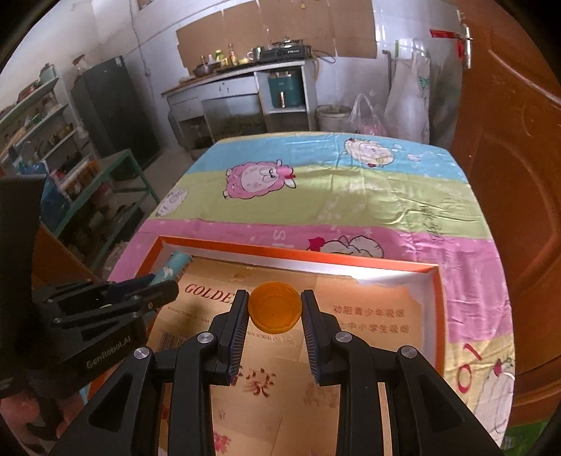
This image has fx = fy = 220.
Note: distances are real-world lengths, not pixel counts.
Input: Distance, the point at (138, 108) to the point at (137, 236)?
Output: approximately 257.9 cm
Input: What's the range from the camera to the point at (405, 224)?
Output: approximately 22.5 cm
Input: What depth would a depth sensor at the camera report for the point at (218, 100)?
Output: approximately 151.6 cm
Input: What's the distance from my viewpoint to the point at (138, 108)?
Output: approximately 181.8 cm
